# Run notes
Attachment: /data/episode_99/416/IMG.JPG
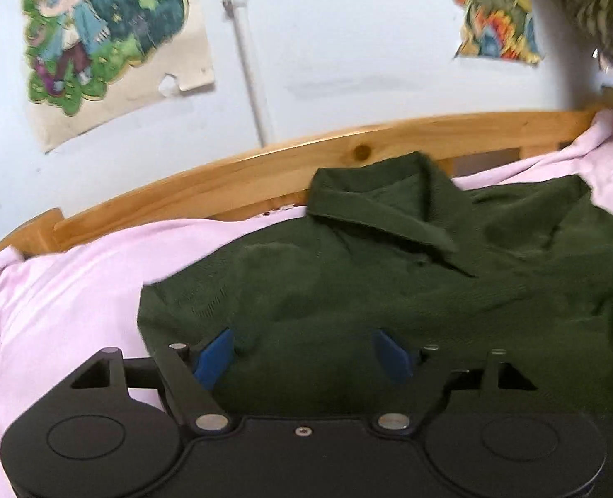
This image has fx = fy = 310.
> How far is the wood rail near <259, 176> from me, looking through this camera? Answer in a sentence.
Seen from the camera, the wood rail near <259, 176> lies at a depth of 33 cm.
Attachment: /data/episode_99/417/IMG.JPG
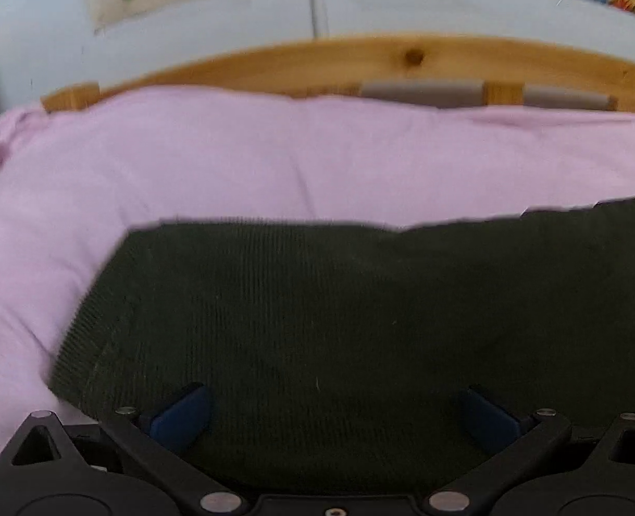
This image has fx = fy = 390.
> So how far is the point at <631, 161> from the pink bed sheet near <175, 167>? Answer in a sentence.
The vector from the point at <631, 161> to the pink bed sheet near <175, 167> has a length of 44 cm.
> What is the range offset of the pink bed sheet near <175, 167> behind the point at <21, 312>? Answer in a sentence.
The depth offset of the pink bed sheet near <175, 167> relative to the point at <21, 312> is 12 cm.
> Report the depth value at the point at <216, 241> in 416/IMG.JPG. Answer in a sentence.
From the lens, the point at <216, 241> in 416/IMG.JPG is about 27 cm away.
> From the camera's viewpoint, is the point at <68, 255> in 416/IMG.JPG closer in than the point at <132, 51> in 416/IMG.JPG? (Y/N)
Y
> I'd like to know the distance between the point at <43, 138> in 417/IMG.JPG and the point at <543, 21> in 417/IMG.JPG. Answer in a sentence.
The direct distance between the point at <43, 138> in 417/IMG.JPG and the point at <543, 21> in 417/IMG.JPG works out to 60 cm.
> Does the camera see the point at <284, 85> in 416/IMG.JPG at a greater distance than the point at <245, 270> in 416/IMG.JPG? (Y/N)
Y
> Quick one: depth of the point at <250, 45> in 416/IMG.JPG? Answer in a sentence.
Seen from the camera, the point at <250, 45> in 416/IMG.JPG lies at a depth of 32 cm.
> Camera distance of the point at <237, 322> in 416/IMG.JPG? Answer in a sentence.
From the lens, the point at <237, 322> in 416/IMG.JPG is about 21 cm away.
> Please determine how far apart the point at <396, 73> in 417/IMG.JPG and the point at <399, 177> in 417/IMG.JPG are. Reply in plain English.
Straight-line distance, the point at <396, 73> in 417/IMG.JPG to the point at <399, 177> in 417/IMG.JPG: 16 cm.
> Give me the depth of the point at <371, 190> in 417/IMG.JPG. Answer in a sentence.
The point at <371, 190> in 417/IMG.JPG has a depth from the camera of 30 cm.
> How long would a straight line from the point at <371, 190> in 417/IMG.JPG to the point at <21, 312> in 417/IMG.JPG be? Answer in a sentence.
The distance from the point at <371, 190> in 417/IMG.JPG to the point at <21, 312> in 417/IMG.JPG is 25 cm.
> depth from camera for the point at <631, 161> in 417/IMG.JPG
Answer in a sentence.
The distance from the camera to the point at <631, 161> in 417/IMG.JPG is 31 cm.
